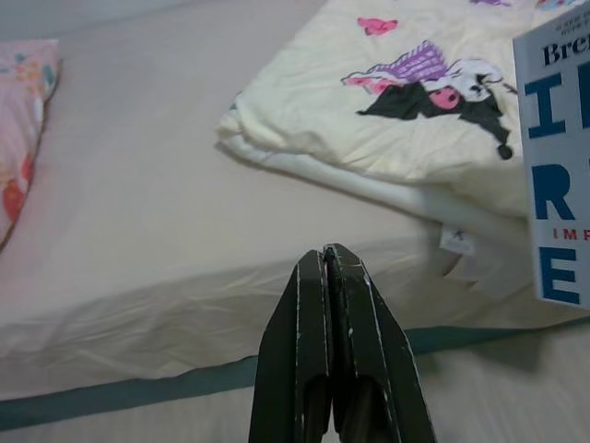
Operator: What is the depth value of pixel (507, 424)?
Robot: 0.765 meters
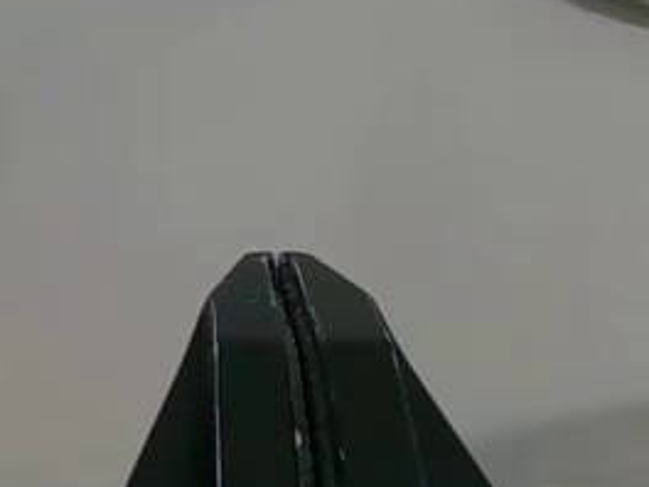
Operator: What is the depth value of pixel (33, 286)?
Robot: 0.406 meters
